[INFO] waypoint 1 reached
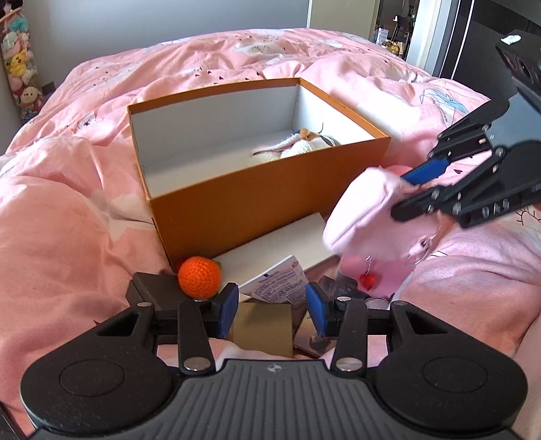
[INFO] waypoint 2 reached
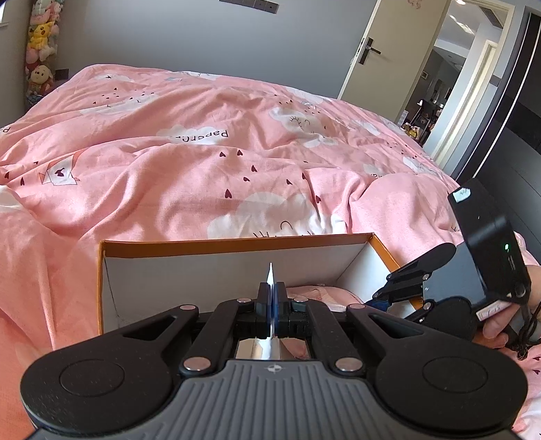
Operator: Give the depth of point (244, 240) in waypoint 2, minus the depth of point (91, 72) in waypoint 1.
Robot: -0.559 m.
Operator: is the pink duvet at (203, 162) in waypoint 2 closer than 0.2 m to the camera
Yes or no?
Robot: No.
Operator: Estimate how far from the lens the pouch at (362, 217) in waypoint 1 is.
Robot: 0.202 m.
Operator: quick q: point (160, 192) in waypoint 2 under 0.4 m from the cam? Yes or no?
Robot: Yes.
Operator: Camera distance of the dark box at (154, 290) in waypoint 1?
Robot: 0.214 m.
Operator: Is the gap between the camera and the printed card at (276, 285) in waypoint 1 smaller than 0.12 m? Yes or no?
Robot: No.
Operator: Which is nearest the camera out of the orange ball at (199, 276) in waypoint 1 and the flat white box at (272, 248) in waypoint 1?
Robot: The orange ball.
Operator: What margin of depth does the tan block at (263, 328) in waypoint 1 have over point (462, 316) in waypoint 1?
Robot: 0.107 m.
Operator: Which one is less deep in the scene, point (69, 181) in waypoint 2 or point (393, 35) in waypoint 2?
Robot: Point (69, 181) in waypoint 2.
